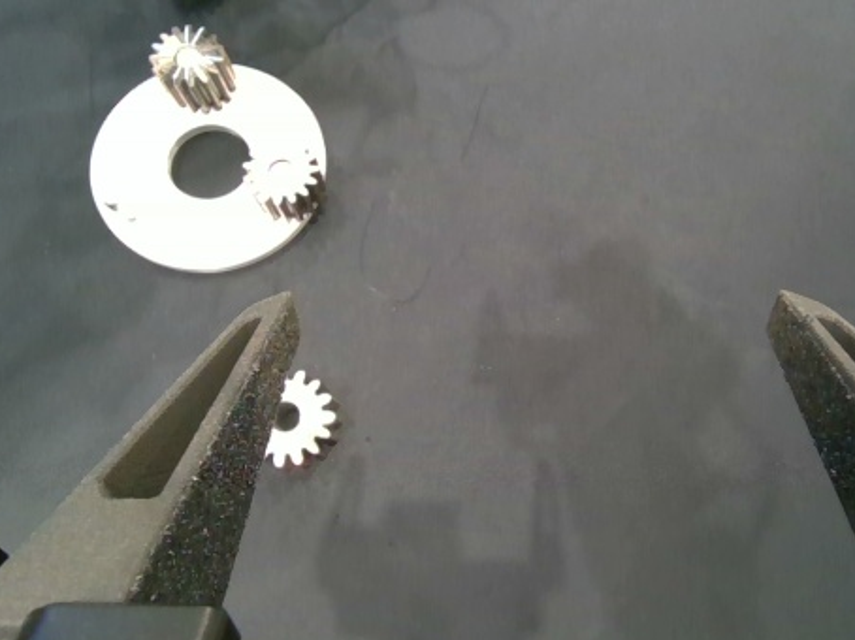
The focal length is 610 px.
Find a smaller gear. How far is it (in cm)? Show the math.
Pixel: (287, 179)
Endpoints: (255, 193), (324, 182)
Apparent size = √((324 - 255)² + (193 - 182)²) = 70 px
Physical size ≈ 3.9 cm
Depth = focal length · physical size / apparent size = 610 · 3.9 / 70 = 34.0 cm
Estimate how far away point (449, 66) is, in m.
0.41
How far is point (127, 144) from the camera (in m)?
0.37
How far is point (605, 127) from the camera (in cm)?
40.6
